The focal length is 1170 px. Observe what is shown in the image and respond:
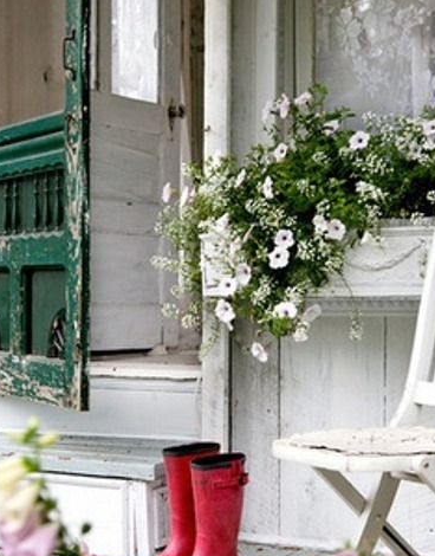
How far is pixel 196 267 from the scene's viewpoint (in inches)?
143

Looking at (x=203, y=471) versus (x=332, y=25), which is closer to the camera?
(x=203, y=471)

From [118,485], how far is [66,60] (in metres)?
1.34

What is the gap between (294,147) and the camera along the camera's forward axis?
3629 millimetres

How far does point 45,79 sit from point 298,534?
7.22 feet

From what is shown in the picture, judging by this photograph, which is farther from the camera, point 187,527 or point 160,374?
point 160,374

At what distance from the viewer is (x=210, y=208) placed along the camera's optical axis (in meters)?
3.52

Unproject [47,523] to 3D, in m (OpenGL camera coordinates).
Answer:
(-0.11, -0.15, -0.73)

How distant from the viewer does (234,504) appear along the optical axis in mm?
3191

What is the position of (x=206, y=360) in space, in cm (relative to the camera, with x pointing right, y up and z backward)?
(-4, -27, -382)

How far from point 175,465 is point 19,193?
1.29 m

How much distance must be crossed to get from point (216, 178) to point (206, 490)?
0.97 metres

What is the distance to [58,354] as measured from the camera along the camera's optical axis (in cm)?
385

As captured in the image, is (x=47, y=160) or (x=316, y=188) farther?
(x=47, y=160)

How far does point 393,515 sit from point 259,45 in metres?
1.56

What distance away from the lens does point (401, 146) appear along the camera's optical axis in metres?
3.44

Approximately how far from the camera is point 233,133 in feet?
12.6

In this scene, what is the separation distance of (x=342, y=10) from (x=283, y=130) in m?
0.43

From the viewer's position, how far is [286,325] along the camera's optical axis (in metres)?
3.34

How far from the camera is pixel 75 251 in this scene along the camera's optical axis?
3690 mm

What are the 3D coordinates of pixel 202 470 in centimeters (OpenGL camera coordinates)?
(-4, -52, -314)
